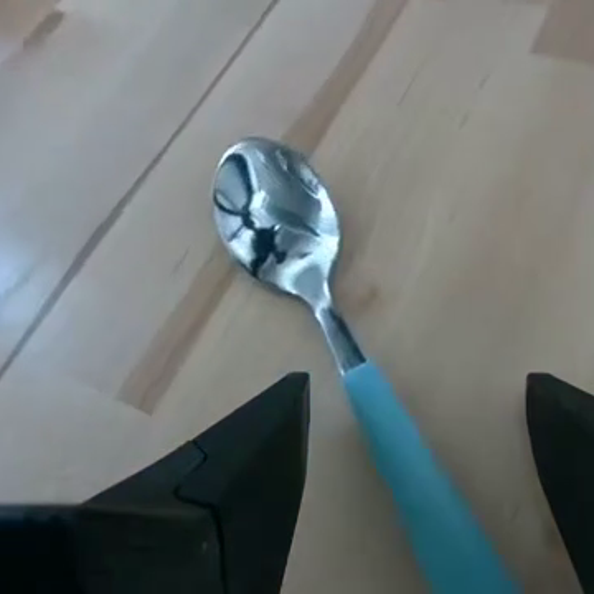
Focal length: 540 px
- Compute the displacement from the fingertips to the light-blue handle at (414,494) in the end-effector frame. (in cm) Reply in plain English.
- Move 0.1cm left, 1.6cm down and 1.1cm back.
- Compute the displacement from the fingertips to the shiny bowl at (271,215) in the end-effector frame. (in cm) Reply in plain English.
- Move 3.4cm left, 3.1cm up and 3.2cm forward.
